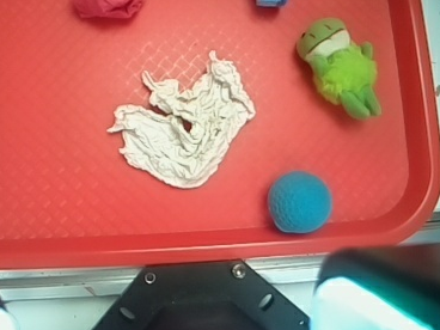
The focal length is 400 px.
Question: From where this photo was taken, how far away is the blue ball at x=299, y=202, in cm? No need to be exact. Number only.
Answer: 26

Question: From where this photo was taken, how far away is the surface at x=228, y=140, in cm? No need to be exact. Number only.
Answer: 29

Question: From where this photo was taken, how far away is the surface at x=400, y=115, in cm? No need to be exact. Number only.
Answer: 31

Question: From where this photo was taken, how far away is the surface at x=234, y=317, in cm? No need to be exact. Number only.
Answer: 25

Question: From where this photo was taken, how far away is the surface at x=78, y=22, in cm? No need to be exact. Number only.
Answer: 28

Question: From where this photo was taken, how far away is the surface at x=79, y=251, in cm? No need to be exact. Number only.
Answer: 26

